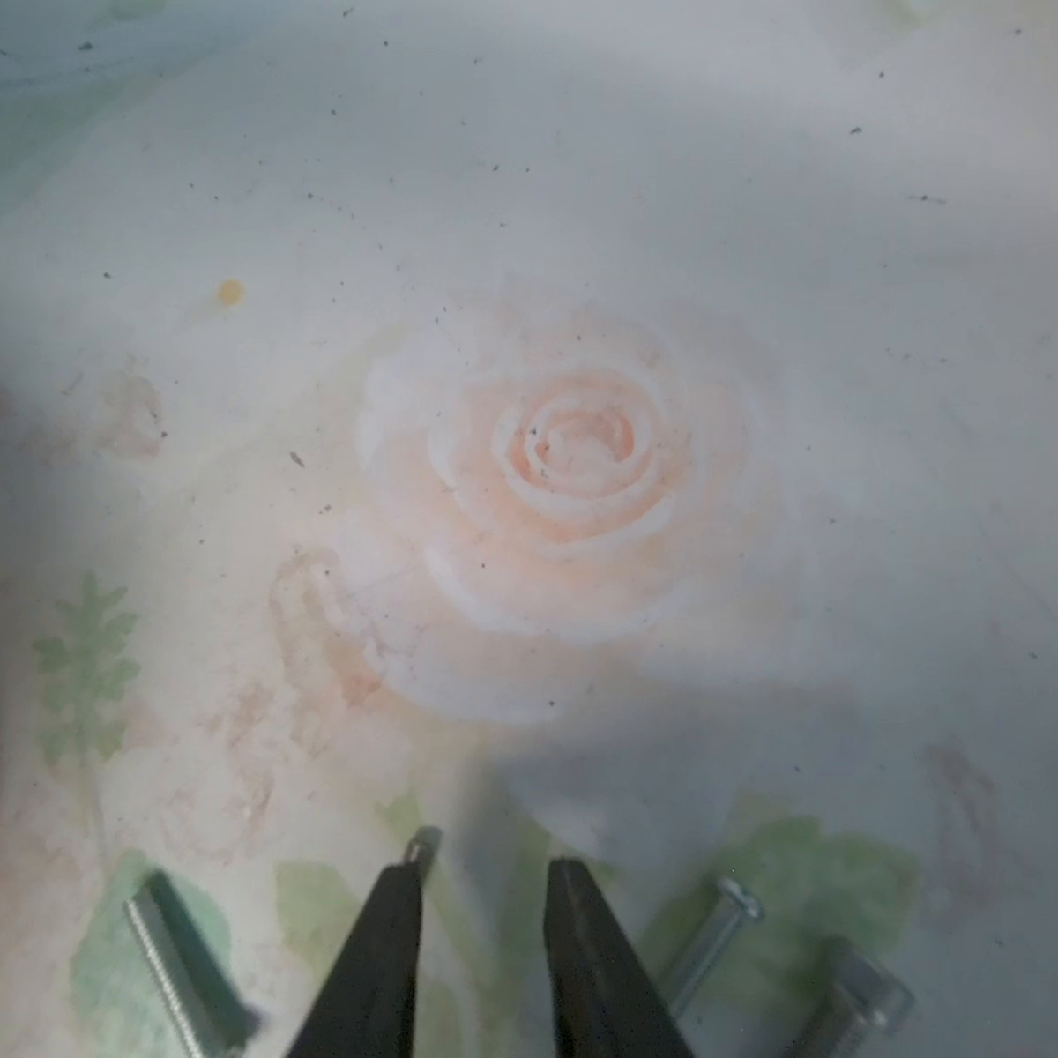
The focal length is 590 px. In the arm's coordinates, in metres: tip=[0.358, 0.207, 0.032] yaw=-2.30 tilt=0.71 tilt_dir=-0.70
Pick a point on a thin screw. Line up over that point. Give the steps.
Thin screw: pixel (156, 927)
Going straight down, the gripper lands at: (475, 858)
Offset right in the image ≈ -0.060 m
Offset up in the image ≈ -0.012 m
Image right, in the arm's axes = (cos(yaw), sin(yaw)) = (cos(-2.30), sin(-2.30)) = (-0.666, -0.746)
Image up, in the arm's axes = (-sin(yaw), cos(yaw)) = (0.746, -0.666)
Move = offset right × image right + offset up × image up = -0.060 × (-0.666, -0.746) + (-0.012) × (0.746, -0.666) = (0.031, 0.053) m
New position = tip + move = (0.358, 0.207) + (0.031, 0.053) = (0.389, 0.260) m
Distance to move = √(0.031² + 0.053²) = 0.061 m
Lined up before moving (within 0.02 m)? 0.061 ≥ 0.02, so no
